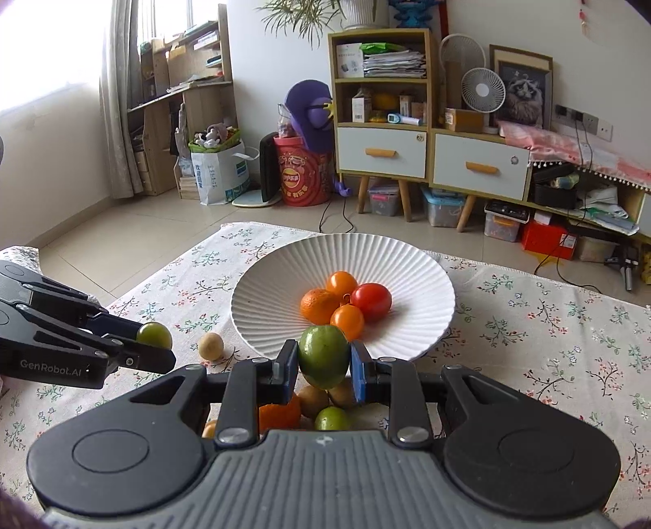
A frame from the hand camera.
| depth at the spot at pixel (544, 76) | 77.2 cm |
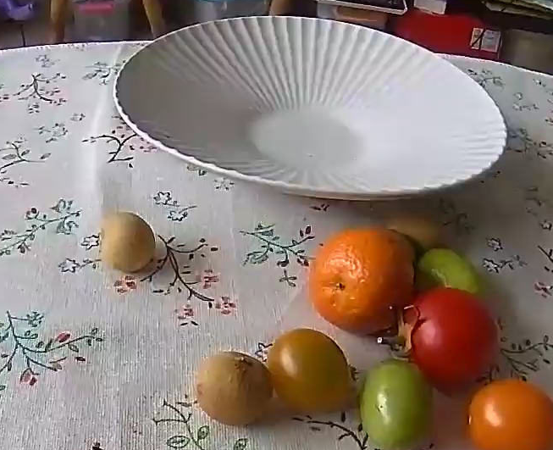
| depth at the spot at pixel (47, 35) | 127.4 cm |
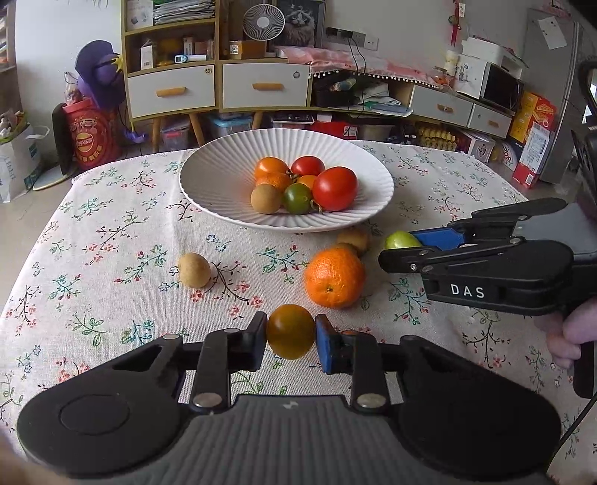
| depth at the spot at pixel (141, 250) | 22.4 cm |
